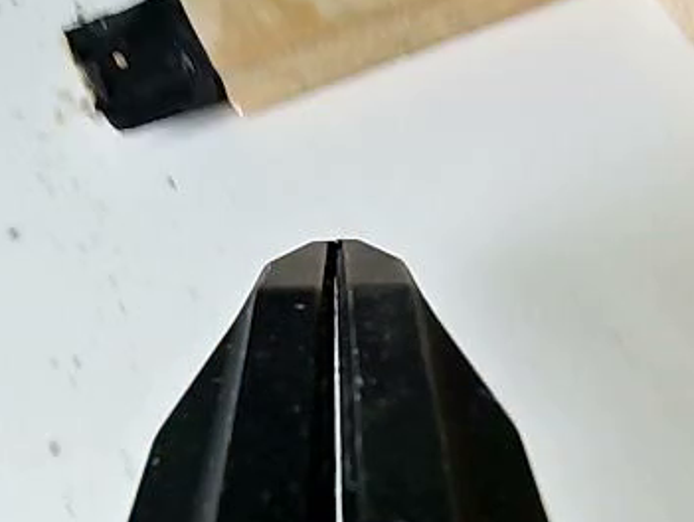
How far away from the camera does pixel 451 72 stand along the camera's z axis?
150 mm

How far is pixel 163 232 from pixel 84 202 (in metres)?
0.021

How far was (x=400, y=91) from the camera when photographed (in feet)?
0.483

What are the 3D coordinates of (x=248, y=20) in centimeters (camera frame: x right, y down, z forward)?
(-2.5, -6.0, 14.6)

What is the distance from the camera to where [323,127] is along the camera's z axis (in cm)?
14.2

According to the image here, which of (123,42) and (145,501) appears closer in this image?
(145,501)

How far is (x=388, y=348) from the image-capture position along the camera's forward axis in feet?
0.223

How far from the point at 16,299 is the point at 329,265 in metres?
0.076

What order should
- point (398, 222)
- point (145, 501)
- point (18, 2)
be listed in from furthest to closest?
point (18, 2)
point (398, 222)
point (145, 501)

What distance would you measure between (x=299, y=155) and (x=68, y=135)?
0.058m

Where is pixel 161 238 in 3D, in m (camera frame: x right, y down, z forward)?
(-0.040, -0.005, 0.128)

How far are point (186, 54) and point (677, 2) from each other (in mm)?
131

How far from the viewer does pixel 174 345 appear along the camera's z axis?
0.385ft

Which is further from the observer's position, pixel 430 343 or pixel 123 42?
pixel 123 42

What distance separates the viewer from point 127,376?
115 millimetres

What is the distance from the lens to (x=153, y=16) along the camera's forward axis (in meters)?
0.146

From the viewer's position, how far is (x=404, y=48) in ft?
0.504

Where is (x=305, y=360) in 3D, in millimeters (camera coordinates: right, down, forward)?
(-5, 11, 68)

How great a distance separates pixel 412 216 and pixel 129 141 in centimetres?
7.0

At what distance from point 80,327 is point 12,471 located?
0.090 feet

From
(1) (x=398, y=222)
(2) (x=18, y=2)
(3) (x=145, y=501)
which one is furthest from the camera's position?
(2) (x=18, y=2)

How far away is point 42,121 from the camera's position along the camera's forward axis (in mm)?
145

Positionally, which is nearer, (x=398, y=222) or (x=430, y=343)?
(x=430, y=343)
